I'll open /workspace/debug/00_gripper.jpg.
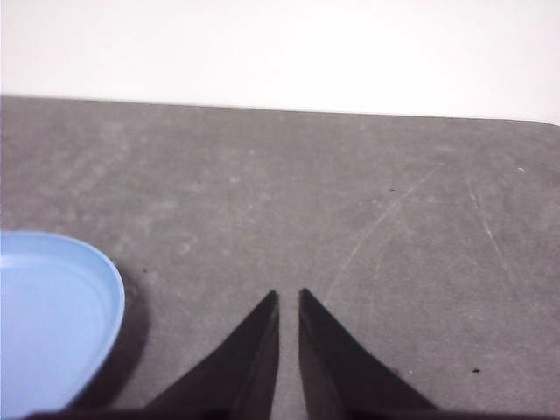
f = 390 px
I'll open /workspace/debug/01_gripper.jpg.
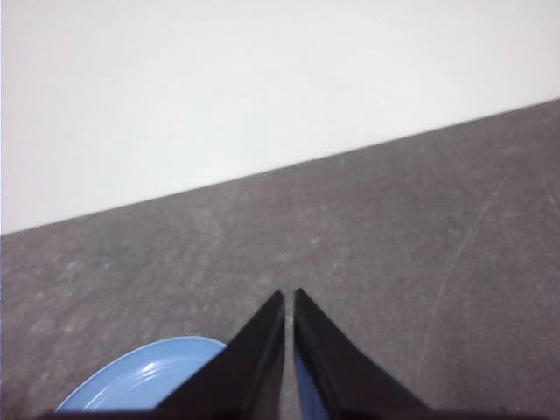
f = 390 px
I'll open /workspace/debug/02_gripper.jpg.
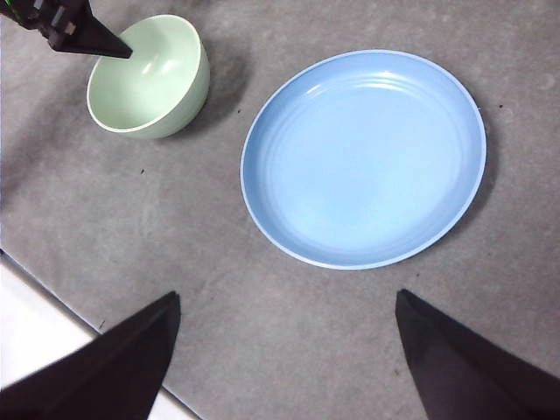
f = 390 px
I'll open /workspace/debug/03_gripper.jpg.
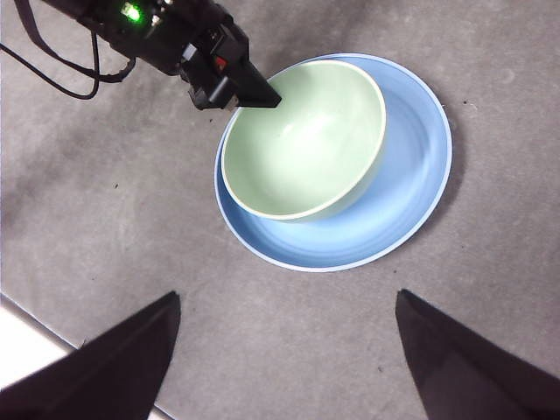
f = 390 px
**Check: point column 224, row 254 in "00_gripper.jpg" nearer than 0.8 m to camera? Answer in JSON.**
{"answer": true}

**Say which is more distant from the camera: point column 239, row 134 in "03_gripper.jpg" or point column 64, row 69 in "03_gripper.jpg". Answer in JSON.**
{"answer": "point column 64, row 69 in \"03_gripper.jpg\""}

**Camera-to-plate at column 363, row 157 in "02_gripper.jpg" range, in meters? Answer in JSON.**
{"answer_m": 0.346}

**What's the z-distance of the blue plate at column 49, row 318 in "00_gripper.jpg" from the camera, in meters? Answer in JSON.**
{"answer_m": 0.274}

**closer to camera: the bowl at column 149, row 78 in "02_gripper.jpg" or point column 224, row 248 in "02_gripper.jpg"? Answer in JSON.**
{"answer": "point column 224, row 248 in \"02_gripper.jpg\""}

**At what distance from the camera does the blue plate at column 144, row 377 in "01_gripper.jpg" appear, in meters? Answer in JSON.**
{"answer_m": 0.387}

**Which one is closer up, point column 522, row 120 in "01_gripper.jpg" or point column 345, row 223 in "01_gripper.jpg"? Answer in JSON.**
{"answer": "point column 345, row 223 in \"01_gripper.jpg\""}

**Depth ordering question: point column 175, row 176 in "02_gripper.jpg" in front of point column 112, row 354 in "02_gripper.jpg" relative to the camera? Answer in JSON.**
{"answer": false}

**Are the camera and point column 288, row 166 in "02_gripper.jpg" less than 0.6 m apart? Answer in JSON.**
{"answer": true}

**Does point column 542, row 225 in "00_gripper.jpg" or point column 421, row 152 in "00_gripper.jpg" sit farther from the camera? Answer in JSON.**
{"answer": "point column 421, row 152 in \"00_gripper.jpg\""}

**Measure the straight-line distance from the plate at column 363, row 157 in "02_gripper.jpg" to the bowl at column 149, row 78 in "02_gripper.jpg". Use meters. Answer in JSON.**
{"answer_m": 0.271}

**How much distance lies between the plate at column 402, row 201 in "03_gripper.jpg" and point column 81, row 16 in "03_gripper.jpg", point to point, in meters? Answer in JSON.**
{"answer_m": 0.260}

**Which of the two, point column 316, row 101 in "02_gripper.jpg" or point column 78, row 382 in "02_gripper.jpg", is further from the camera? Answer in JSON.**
{"answer": "point column 316, row 101 in \"02_gripper.jpg\""}

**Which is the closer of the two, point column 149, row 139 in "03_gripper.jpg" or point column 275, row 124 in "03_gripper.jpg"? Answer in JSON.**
{"answer": "point column 275, row 124 in \"03_gripper.jpg\""}

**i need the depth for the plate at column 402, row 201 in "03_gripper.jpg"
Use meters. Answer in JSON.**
{"answer_m": 0.318}

